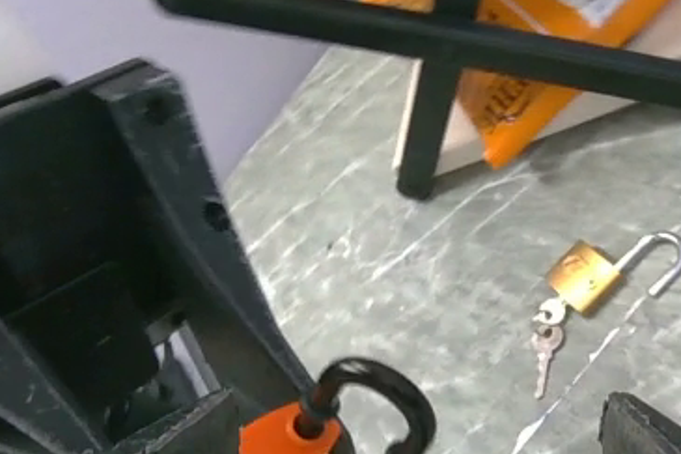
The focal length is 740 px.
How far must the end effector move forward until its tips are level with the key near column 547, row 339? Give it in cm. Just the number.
17.4
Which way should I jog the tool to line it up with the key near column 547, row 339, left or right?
right
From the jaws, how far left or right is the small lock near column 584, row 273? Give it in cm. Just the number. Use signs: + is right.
8.0
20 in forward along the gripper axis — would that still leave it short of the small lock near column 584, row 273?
no
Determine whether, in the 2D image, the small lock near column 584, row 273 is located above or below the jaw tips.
above
